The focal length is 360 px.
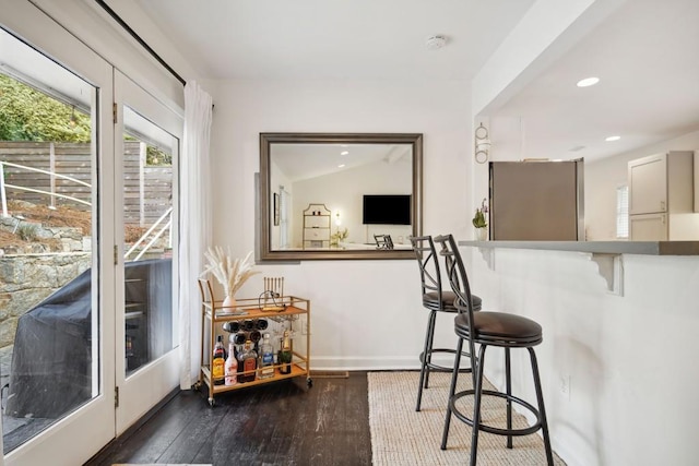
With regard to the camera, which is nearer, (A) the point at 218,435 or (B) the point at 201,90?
(A) the point at 218,435

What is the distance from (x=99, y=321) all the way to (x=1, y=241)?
638 mm

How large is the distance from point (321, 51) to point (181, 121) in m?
1.13

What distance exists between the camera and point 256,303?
2.94 meters

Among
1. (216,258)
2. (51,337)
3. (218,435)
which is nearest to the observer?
(51,337)

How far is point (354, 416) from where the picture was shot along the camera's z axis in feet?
7.26

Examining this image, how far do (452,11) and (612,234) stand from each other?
18.8 feet

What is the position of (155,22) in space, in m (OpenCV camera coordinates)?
(-1.16, -1.26, 2.17)

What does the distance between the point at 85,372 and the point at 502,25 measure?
296 cm

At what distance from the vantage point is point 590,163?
6246mm

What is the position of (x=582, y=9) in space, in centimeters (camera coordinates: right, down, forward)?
(101, -97, 157)

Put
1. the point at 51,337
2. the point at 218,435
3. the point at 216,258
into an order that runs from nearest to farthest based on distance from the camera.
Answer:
1. the point at 51,337
2. the point at 218,435
3. the point at 216,258

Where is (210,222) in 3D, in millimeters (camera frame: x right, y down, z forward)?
(-1062, -83, 2770)

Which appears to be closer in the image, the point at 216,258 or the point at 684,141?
the point at 216,258

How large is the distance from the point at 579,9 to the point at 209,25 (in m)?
1.99

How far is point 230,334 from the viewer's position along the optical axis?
259 centimetres

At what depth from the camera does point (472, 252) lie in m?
3.00

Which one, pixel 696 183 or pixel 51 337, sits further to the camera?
pixel 696 183

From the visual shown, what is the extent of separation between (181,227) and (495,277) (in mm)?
2235

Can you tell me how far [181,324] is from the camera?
2479 millimetres

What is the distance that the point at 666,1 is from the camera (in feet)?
6.19

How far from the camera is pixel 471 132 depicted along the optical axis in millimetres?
3010

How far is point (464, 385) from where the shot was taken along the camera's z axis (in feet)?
8.89
